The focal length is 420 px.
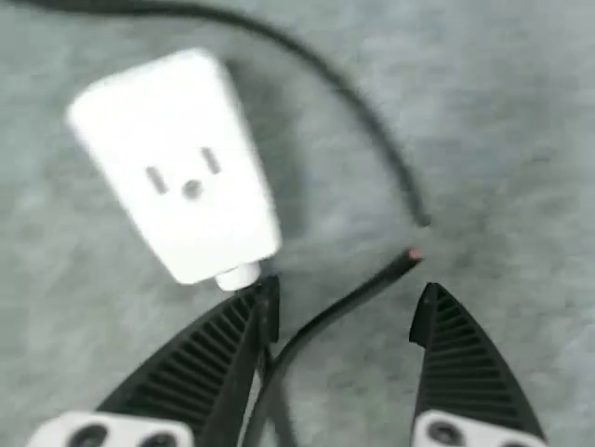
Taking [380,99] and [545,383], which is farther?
[545,383]

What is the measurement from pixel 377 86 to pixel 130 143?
0.214 feet

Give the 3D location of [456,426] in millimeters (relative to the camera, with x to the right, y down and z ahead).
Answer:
(26, 35, 73)

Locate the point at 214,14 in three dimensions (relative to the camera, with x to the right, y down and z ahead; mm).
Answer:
(-22, -50, 101)

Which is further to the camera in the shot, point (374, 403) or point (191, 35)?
point (374, 403)

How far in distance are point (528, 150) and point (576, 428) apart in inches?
4.51

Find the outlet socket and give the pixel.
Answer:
(177, 168)

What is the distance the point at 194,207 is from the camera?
93mm

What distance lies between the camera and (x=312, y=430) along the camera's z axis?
0.14 m

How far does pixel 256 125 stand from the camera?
110 mm

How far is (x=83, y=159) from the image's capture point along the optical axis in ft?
0.34

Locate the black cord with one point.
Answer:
(325, 316)

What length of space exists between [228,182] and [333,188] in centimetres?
3.6

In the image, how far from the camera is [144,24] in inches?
3.93

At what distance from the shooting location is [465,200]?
0.13 m

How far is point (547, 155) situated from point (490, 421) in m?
0.09

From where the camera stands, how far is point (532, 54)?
0.12 metres

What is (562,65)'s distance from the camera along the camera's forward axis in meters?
0.12

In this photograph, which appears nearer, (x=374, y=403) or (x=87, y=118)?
(x=87, y=118)
